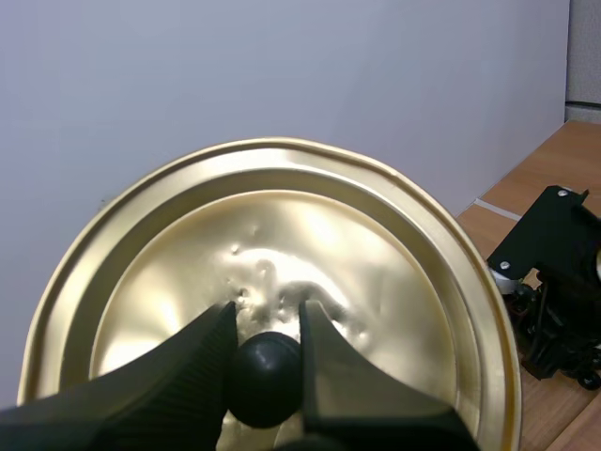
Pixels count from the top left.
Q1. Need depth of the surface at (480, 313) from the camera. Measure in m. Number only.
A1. 0.130

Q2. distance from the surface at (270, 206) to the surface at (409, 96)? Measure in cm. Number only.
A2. 39.4

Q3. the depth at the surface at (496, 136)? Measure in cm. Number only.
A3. 60.2

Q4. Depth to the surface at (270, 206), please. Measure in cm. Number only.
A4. 14.3

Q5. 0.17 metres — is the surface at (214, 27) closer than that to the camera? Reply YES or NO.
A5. NO

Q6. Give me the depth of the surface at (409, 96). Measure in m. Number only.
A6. 0.473

